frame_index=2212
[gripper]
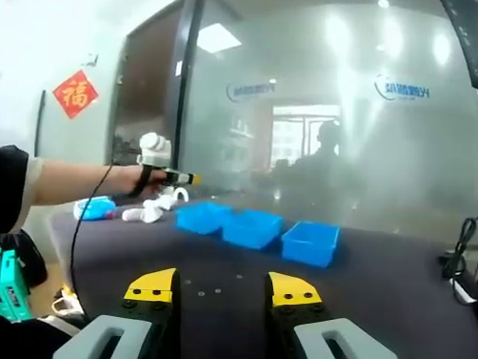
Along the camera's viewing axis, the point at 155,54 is 127 cm out.
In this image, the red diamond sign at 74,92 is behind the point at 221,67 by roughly 26 cm.
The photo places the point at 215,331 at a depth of 20 cm.
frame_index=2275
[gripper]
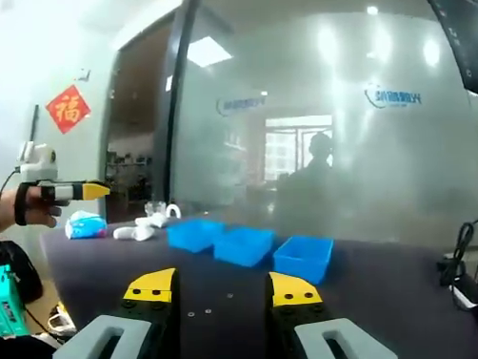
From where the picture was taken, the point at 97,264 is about 35 cm away.
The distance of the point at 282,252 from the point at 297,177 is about 35 cm.
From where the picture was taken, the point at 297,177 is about 73 cm away.
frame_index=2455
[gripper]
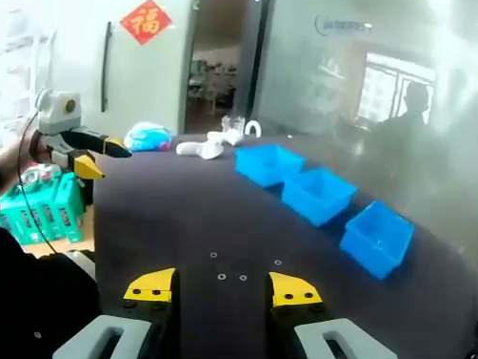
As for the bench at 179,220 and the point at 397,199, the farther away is the point at 397,199.
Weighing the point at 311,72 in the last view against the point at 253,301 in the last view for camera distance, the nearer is the point at 253,301 in the last view.
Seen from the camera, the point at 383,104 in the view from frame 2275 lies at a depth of 56 cm.
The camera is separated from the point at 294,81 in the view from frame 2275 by 72 cm.
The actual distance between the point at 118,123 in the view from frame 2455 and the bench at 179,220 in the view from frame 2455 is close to 159 cm.
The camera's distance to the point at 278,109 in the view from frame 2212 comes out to 77 cm.
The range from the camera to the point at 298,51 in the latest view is 67 cm.
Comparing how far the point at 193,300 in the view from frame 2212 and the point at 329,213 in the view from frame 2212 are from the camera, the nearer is the point at 193,300 in the view from frame 2212.
